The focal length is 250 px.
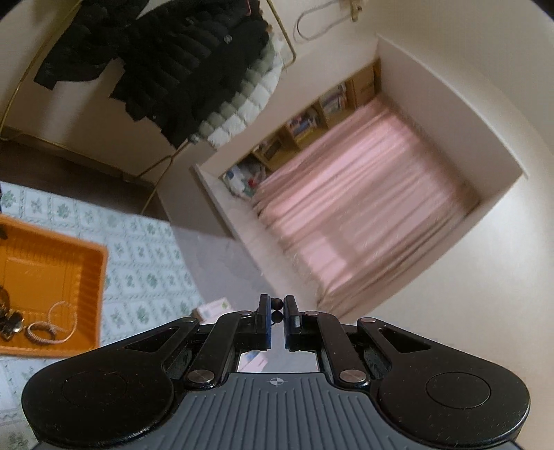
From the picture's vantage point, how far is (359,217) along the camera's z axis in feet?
6.89

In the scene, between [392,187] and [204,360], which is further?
[392,187]

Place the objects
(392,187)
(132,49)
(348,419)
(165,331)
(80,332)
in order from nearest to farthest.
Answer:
(348,419)
(165,331)
(80,332)
(132,49)
(392,187)

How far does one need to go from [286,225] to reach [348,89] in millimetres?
1414

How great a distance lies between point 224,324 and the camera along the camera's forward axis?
0.08 meters

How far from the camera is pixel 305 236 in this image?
220.8cm

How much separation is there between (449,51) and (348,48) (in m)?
0.85

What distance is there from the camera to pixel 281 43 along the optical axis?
1.16 m

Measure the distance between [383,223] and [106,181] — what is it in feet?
7.08

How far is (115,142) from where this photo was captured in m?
1.32

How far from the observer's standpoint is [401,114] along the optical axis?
2.08 m

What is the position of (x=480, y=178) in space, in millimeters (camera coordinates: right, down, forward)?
(1658, -492, 1558)

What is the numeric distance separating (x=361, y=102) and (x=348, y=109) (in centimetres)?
15.4

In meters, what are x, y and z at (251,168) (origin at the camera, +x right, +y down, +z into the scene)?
(-0.214, -0.625, 2.217)

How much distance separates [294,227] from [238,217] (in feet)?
1.94

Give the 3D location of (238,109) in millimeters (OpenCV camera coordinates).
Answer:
(-173, -604, 1089)

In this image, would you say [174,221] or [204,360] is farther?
[174,221]

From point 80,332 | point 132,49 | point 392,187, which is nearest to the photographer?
point 80,332

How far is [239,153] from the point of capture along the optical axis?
1.90 m

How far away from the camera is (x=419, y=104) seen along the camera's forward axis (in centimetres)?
174.4

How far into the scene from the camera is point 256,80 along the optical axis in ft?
3.47

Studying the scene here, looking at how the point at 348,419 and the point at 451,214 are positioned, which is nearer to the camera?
the point at 348,419

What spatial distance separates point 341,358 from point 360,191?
2.22m
